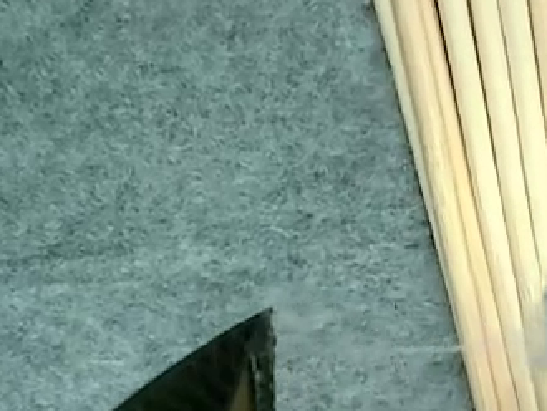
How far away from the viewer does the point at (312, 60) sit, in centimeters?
Close to 16.3 cm.
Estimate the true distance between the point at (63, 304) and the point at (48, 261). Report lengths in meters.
Looks like 0.012 m.
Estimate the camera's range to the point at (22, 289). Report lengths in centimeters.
Its depth is about 18.8 cm.
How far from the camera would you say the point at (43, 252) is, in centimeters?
I'd say 18.4 cm.
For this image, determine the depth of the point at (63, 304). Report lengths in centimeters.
It's 18.7 cm away.
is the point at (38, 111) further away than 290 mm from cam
nope
